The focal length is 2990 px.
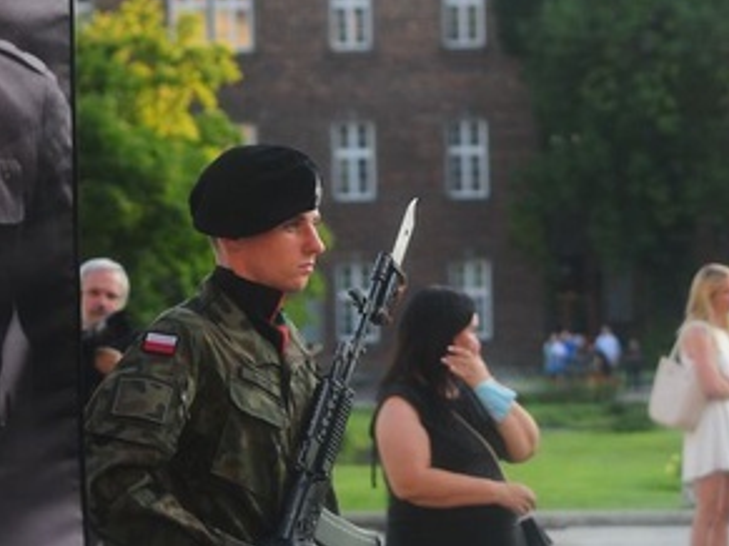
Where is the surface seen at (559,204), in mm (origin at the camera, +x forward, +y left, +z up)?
(76942, -5024, 1771)

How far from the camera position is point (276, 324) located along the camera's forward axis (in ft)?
19.8

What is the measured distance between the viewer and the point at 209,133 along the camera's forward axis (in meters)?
59.2

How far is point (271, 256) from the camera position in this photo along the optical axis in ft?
19.5

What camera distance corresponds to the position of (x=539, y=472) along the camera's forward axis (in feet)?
121

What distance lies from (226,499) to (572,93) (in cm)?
7101

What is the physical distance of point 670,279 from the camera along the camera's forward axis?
77131 mm

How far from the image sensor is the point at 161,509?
560 cm

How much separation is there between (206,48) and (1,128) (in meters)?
55.4

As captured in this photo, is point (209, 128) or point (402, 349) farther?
point (209, 128)

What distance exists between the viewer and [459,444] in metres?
9.20

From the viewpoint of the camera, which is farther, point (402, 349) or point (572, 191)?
point (572, 191)

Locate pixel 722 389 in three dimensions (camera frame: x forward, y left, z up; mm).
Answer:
(17662, -2119, -691)

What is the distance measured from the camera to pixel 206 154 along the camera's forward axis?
179ft

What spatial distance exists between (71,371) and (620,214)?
234 feet

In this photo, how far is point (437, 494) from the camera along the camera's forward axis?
356 inches

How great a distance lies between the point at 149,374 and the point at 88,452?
18 centimetres

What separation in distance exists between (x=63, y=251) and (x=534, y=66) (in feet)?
241

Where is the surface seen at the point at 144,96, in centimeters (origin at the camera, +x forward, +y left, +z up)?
(5799, 424, 341)

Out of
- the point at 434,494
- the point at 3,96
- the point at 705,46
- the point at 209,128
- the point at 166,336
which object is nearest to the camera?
the point at 3,96

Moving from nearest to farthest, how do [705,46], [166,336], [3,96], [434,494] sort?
[3,96], [166,336], [434,494], [705,46]

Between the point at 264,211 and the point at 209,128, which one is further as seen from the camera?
the point at 209,128

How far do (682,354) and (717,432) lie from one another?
56 cm
